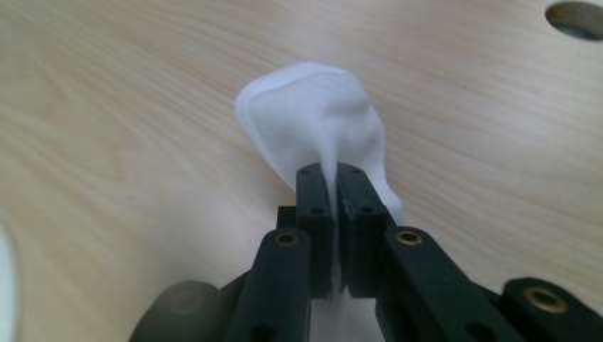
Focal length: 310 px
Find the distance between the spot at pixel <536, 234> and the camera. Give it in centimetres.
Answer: Roughly 14.4cm from the viewpoint.
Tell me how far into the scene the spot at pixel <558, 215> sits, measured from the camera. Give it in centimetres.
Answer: 14.8cm or so.
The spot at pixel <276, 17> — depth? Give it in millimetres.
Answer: Close to 241mm.
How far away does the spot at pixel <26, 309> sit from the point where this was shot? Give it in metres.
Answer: Somewhere near 0.137m.
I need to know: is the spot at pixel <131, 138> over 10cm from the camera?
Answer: yes
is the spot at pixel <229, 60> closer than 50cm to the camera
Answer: yes
